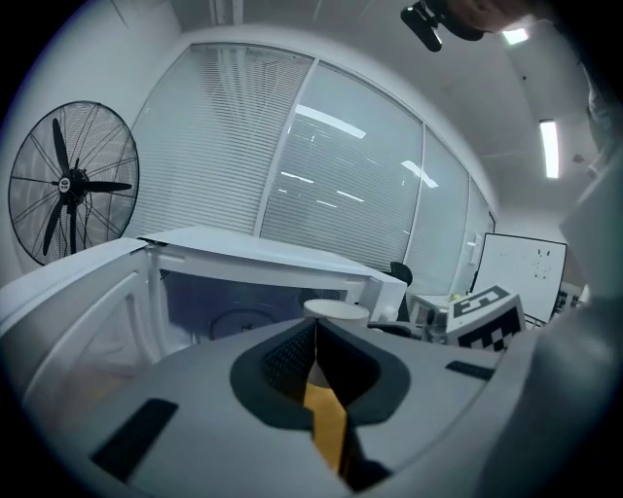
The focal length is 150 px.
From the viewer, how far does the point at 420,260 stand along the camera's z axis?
3.642ft

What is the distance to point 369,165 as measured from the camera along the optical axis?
85.8 centimetres

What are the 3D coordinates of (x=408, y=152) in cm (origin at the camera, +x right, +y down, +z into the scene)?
(76.8, -77.8, 93.6)

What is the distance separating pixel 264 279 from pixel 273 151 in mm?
788

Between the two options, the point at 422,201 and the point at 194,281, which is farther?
the point at 422,201

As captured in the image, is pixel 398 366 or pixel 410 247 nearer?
pixel 398 366

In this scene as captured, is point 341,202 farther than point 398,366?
Yes

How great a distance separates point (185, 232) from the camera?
0.20m

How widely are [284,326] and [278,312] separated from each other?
0.35 metres

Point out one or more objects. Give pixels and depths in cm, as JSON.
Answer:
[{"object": "microwave", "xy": [244, 301], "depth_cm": 39.2}]

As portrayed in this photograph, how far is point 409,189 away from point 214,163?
4.310 feet

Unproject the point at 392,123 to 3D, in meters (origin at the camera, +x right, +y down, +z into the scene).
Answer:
(0.631, -0.995, 0.865)

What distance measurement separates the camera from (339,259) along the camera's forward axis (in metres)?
0.40

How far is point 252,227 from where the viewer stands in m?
0.74

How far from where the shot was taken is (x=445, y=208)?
114.8cm

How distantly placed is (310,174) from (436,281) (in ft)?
5.19

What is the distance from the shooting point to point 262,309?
401 mm

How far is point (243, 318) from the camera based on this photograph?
341mm
